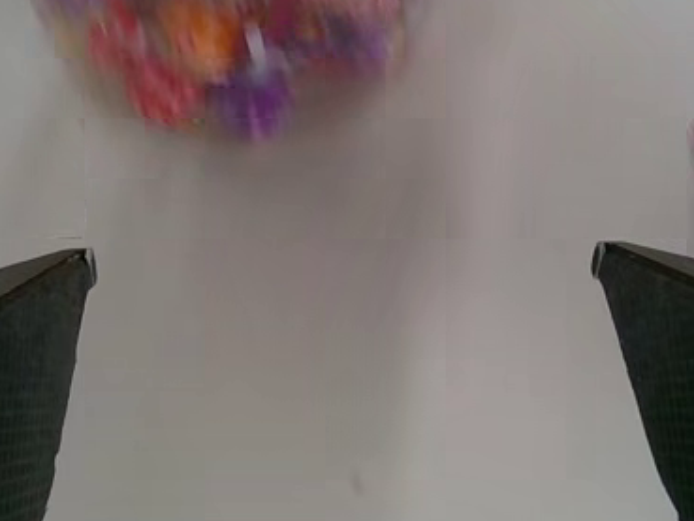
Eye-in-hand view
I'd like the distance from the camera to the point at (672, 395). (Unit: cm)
8.6 cm
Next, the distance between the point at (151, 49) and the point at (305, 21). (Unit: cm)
4.3 cm
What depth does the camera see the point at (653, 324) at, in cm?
9.1 cm
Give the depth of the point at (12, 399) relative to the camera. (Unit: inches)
2.9 in
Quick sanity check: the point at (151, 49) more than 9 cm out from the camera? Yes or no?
yes
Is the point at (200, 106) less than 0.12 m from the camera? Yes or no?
no
